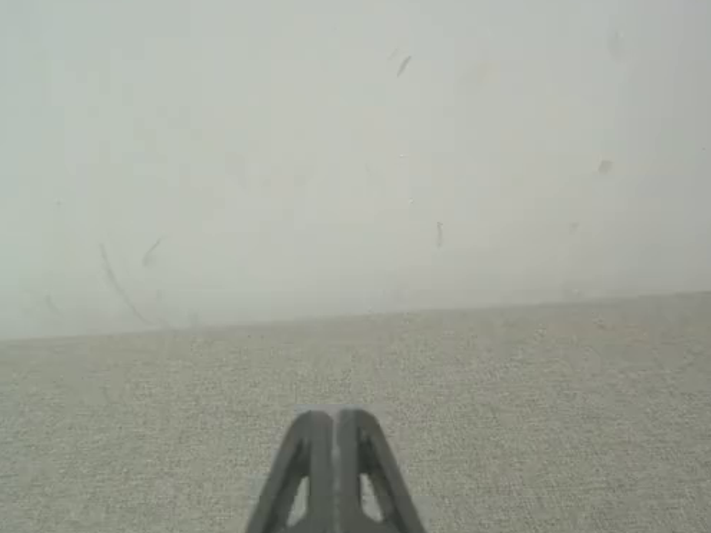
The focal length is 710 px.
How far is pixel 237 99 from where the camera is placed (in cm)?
49.8

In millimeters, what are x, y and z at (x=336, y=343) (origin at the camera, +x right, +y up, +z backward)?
(-12, -44, -400)

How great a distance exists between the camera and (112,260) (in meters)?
0.55

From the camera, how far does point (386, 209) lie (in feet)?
1.79

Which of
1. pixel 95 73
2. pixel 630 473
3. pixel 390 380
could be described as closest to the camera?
pixel 630 473

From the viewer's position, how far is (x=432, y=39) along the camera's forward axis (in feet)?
1.59

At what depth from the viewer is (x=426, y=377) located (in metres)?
0.36

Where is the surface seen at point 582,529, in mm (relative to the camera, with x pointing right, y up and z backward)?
(85, -100, -259)

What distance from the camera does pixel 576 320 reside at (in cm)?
40.9

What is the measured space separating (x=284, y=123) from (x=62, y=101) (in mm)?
151

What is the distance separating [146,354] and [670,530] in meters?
0.28

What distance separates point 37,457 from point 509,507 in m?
0.21

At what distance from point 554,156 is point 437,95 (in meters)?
0.10

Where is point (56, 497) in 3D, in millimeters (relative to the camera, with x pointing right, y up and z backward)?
(-128, -99, -294)

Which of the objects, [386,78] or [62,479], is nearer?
[62,479]

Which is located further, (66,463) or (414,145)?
(414,145)

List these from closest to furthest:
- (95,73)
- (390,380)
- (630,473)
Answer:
(630,473)
(390,380)
(95,73)

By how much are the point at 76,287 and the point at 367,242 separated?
0.23 m

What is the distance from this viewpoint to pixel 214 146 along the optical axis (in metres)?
0.51

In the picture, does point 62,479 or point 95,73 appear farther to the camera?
point 95,73

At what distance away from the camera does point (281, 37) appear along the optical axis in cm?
47.9

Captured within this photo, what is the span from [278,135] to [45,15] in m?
0.17

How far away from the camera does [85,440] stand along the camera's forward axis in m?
0.33
